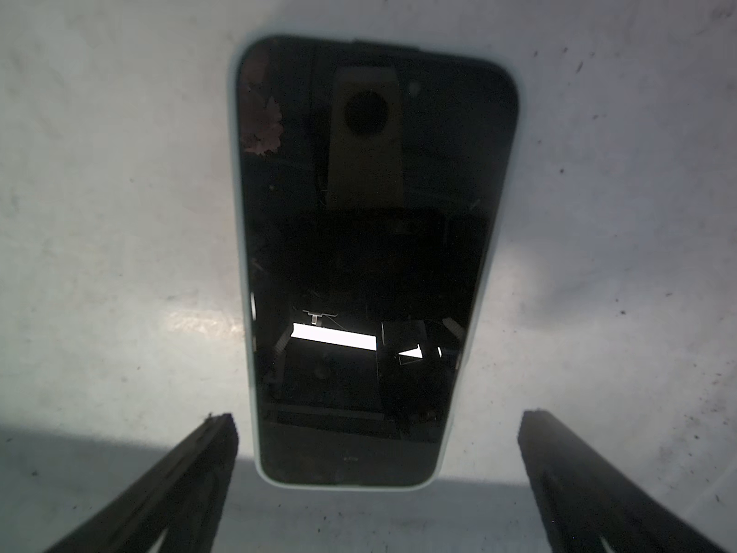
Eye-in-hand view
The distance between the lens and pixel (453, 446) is 14 cm.
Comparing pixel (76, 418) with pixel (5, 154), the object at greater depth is pixel (76, 418).
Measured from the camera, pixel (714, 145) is 9 cm away.
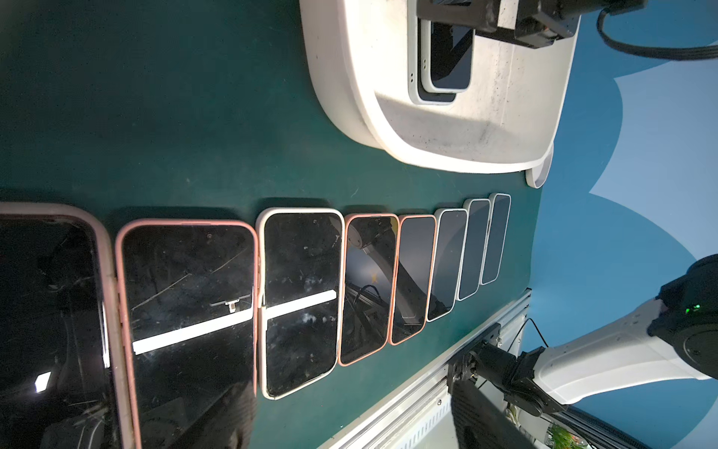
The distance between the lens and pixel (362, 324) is 27 cm.
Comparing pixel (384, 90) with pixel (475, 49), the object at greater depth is pixel (475, 49).
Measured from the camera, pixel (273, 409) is 23 cm away.
